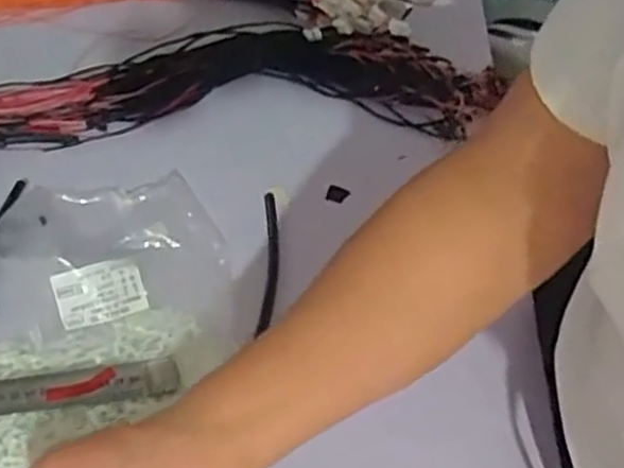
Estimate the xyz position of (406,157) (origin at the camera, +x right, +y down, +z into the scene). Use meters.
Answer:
(0.082, -0.069, 0.667)

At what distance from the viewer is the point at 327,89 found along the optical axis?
0.70 metres

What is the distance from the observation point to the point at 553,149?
13.67 inches

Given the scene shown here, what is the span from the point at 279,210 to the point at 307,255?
0.05 meters

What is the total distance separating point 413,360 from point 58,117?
40.7cm

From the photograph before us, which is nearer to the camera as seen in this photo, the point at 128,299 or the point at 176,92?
the point at 128,299

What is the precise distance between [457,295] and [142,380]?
22.8cm

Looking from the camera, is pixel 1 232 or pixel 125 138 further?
pixel 125 138

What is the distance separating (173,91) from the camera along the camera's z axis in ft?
2.17

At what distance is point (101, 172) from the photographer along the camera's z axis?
2.026ft

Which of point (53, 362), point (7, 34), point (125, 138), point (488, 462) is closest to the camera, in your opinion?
point (53, 362)

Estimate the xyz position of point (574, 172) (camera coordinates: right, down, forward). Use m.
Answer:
(0.117, -0.029, 0.351)

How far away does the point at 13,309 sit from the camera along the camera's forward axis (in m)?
0.53

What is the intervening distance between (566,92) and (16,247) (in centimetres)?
41.4

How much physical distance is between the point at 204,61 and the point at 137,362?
30.5cm

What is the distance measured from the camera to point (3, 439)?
46.0 centimetres

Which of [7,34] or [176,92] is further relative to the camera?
[7,34]

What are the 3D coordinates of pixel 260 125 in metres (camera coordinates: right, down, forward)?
(-0.048, -0.099, 0.667)

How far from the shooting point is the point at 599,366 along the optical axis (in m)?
0.46

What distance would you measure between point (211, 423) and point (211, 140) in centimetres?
31.4

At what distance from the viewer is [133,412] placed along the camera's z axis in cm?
48.1

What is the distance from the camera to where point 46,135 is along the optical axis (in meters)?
0.63

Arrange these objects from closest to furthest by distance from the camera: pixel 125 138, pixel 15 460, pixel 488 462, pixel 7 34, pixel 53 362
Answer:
pixel 15 460, pixel 53 362, pixel 488 462, pixel 125 138, pixel 7 34
